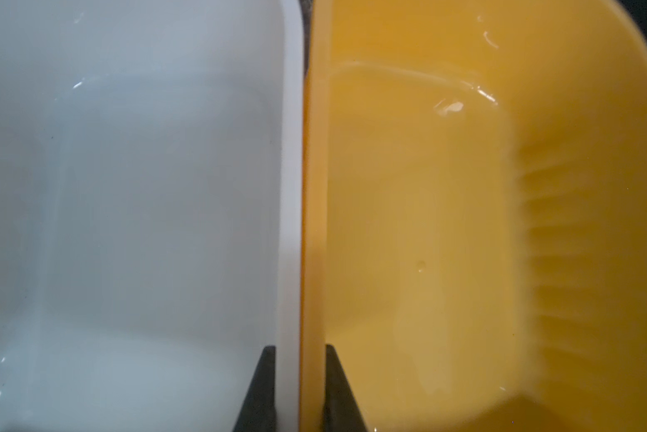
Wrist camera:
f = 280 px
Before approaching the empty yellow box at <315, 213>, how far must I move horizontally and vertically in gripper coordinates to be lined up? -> In gripper coordinates, pointing the fingers straight at the empty yellow box at <315, 213> calls for a shift of 0.5 cm to the right and 5.1 cm up.
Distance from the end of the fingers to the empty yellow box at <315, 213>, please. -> Around 5.1 cm to the empty yellow box at <315, 213>.
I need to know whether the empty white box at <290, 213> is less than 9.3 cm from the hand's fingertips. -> Yes
